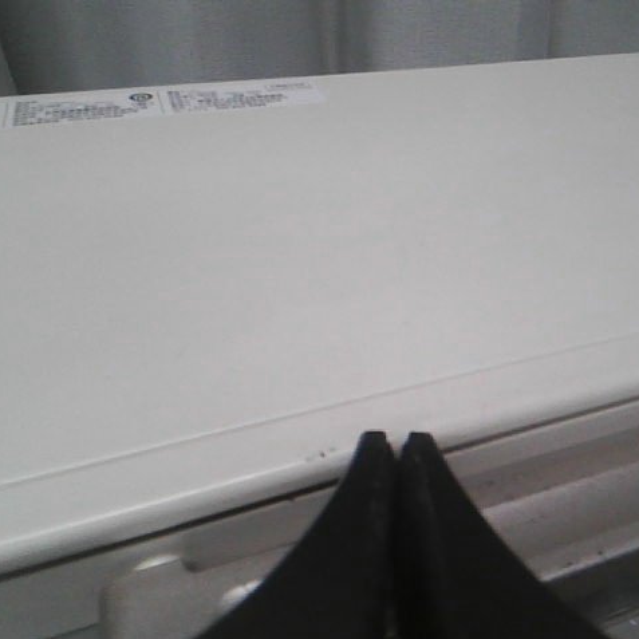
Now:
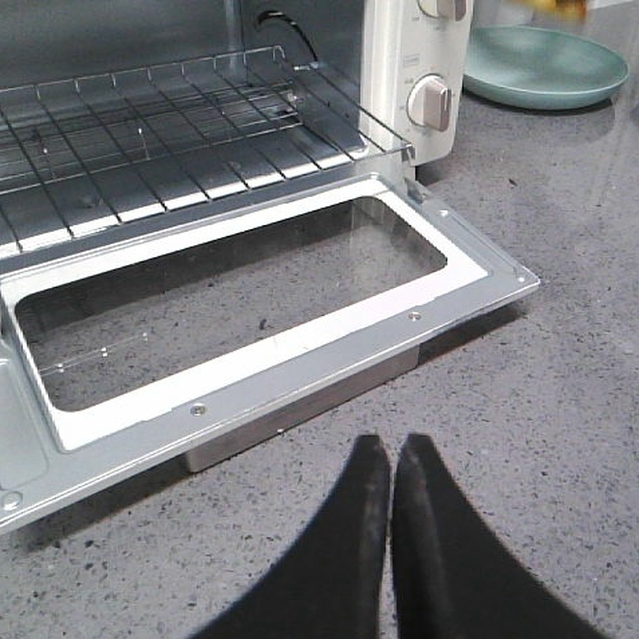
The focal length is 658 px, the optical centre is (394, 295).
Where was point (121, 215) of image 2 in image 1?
out of view
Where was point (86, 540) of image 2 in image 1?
out of view
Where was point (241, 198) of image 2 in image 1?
out of view
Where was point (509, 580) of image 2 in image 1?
on the gripper
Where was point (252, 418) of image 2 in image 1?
out of view
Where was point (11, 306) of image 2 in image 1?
out of view
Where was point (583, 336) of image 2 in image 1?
out of view
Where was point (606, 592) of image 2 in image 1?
out of view
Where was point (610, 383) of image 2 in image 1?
out of view
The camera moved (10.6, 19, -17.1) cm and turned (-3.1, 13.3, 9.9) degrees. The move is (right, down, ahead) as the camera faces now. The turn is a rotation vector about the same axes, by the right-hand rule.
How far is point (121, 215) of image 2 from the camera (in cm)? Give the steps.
Match in image 1: out of view, so can't triangulate
Estimated depth: about 39.9 cm
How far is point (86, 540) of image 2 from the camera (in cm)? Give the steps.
Match in image 1: out of view, so can't triangulate
Estimated depth: about 28.3 cm
